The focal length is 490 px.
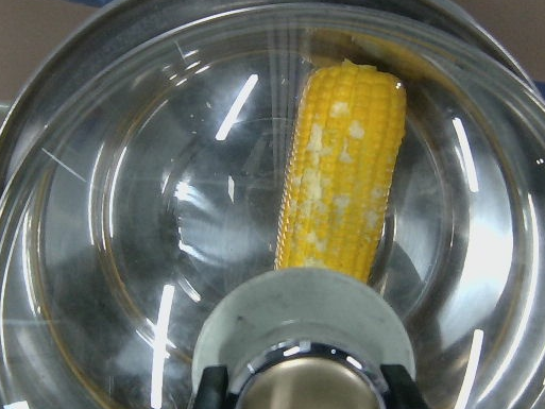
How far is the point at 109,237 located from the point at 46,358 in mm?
73

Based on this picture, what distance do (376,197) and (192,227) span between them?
0.115 m

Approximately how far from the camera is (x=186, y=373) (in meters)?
0.266

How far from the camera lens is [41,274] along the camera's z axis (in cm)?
21.7

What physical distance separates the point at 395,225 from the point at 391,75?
0.093m

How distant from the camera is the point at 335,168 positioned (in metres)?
0.223

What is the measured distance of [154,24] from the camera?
0.182 m

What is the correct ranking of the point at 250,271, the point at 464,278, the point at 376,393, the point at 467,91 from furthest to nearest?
1. the point at 250,271
2. the point at 464,278
3. the point at 467,91
4. the point at 376,393

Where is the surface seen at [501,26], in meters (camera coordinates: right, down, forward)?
(0.139, -0.108, 0.298)

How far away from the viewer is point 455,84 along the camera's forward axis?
0.676 ft

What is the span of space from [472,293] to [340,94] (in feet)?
0.416

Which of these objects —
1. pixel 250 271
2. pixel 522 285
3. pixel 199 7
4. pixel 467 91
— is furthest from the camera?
pixel 250 271

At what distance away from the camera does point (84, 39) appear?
179 mm

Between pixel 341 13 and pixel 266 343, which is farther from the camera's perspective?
pixel 341 13

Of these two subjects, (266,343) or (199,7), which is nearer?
(266,343)

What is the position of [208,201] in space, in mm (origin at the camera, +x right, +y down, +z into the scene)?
(-37, -2, 286)

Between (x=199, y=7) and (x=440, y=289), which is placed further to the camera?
(x=440, y=289)

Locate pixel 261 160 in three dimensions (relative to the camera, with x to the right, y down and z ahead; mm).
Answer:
(-6, -25, 283)

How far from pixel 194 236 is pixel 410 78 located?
0.489 feet

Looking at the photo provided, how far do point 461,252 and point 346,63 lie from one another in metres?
0.119

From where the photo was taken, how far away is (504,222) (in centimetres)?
23.6

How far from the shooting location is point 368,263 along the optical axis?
241 mm

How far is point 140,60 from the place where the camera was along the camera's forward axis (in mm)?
188
